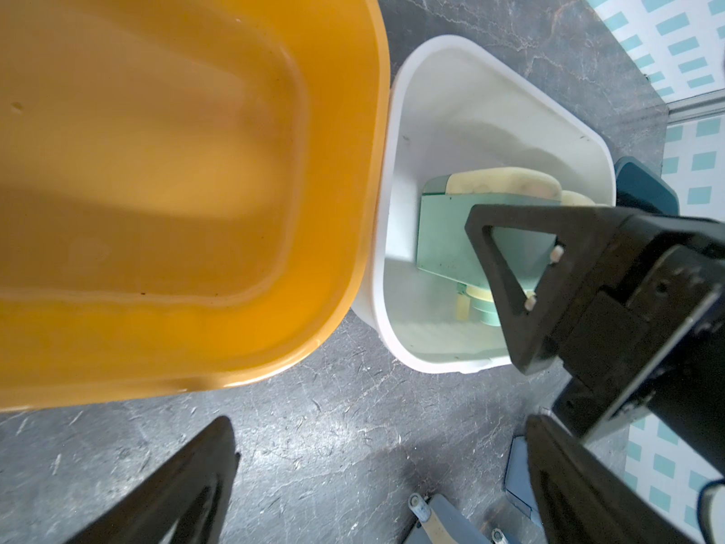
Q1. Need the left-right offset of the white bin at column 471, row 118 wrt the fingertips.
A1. Approximately 67 mm right.

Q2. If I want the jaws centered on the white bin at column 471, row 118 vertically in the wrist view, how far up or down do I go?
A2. Go 77 mm up.

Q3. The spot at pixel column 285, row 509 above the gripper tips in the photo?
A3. No.

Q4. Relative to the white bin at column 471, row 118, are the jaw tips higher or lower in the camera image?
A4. The jaw tips are lower in the camera image.

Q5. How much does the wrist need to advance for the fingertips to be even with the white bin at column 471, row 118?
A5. Roughly 174 mm.

